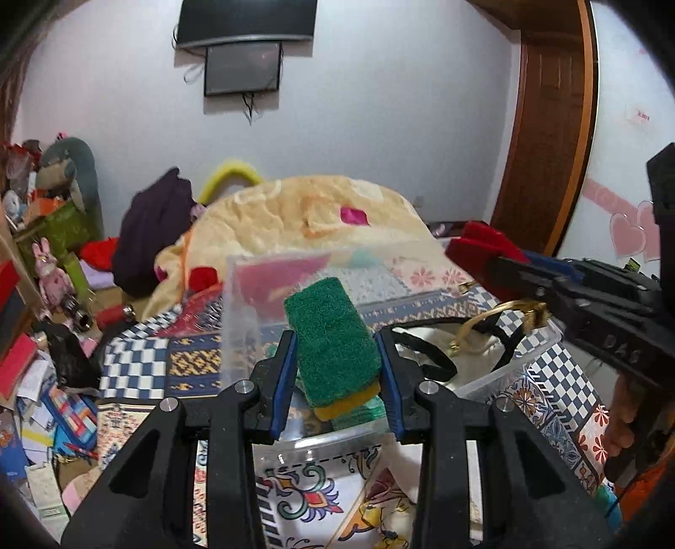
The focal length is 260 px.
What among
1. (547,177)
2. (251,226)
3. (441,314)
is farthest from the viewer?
(547,177)

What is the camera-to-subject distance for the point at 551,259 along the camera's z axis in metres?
0.128

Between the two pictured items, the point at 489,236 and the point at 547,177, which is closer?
the point at 489,236

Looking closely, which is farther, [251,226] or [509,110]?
[509,110]

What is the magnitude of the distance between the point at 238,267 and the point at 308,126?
1369 mm

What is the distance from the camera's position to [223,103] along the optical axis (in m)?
1.065

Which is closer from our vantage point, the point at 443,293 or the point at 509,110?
the point at 443,293

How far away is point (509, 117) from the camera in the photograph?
5.138 ft

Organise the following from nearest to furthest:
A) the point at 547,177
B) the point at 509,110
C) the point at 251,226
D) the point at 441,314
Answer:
1. the point at 441,314
2. the point at 251,226
3. the point at 547,177
4. the point at 509,110

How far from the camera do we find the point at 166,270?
50.7 cm

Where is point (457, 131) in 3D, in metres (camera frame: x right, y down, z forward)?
(0.890, -1.045, 1.578)

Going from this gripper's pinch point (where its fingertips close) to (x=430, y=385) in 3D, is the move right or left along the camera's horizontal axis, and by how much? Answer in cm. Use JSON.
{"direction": "right", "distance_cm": 3.0}

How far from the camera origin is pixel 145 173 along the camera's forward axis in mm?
1099

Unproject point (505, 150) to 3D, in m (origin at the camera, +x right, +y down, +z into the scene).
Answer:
(1.466, -1.068, 1.741)

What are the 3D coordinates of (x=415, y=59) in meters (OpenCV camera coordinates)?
(0.490, -1.351, 1.181)

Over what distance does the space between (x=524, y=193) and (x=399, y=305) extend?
83.95 inches

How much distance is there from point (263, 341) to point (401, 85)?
167.9 centimetres

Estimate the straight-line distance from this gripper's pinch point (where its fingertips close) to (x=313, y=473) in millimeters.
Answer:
109

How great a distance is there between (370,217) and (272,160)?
89.2 cm

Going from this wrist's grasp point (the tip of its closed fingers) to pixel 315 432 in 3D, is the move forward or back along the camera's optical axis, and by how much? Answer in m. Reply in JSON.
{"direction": "forward", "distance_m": 0.038}

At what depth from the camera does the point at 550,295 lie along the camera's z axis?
0.319ft

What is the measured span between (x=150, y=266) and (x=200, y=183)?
90.7cm

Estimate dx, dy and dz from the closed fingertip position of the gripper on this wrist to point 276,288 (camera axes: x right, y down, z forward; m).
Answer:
(-0.059, -0.020, 0.111)

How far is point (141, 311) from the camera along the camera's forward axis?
577 millimetres

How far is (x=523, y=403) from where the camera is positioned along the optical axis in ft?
0.594

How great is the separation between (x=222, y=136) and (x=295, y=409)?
1431mm

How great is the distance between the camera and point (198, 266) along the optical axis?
0.532 metres
